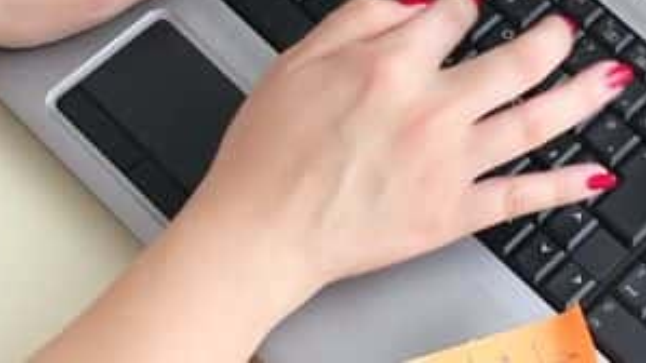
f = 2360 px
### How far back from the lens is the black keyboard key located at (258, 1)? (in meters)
0.969 m

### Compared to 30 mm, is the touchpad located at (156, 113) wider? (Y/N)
Y

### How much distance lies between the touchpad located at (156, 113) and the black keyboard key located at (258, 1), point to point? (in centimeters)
6.4 cm

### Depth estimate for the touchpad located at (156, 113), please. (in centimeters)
94.6 cm

